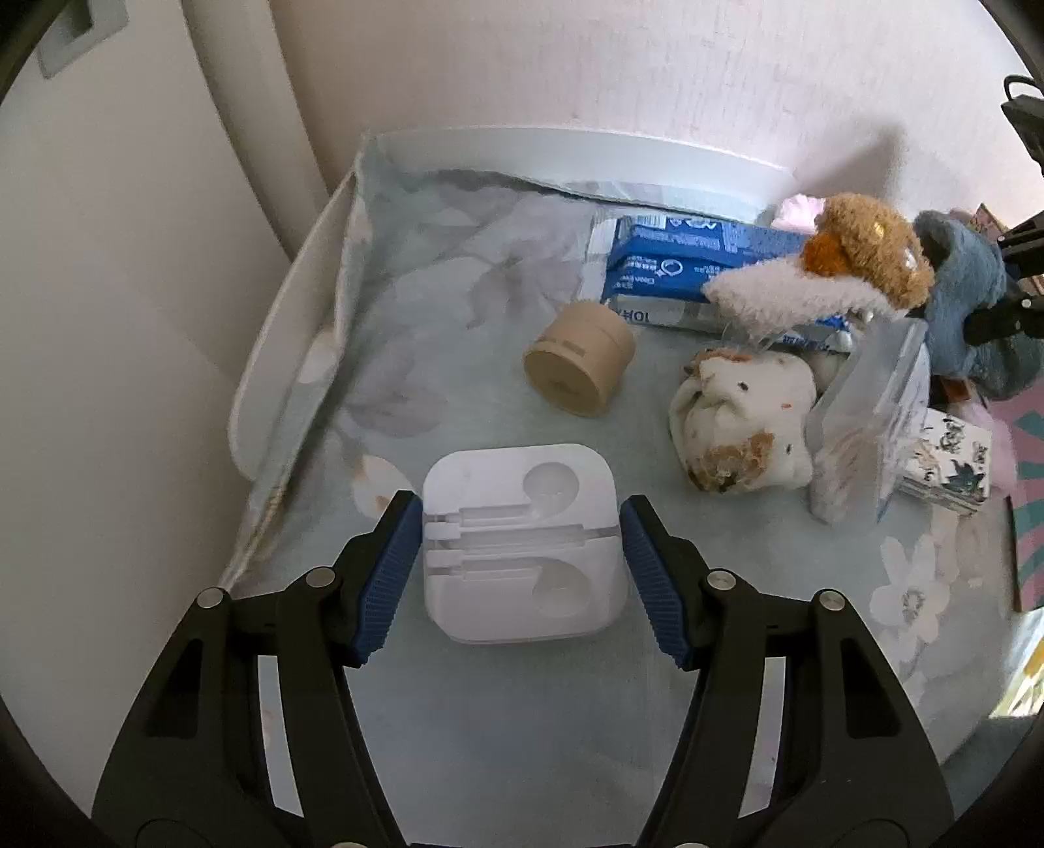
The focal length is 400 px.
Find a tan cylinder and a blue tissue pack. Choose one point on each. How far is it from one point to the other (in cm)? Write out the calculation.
Tan cylinder: pixel (581, 366), depth ≈ 13.2 cm
Blue tissue pack: pixel (679, 261), depth ≈ 16.1 cm
Offset across the image ≈ 7.2 cm
Depth offset = 16.1 - 13.2 = 2.9 cm
Distance = √(offset across the image² + depth offset²) = √(7.2² + 2.9²) = 7.8 cm
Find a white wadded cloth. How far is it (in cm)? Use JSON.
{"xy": [744, 418], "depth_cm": 11.4}
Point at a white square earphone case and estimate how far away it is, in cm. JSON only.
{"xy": [522, 542], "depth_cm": 10.6}
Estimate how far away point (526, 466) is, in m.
0.117
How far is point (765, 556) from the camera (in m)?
0.123
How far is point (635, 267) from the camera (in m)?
0.164
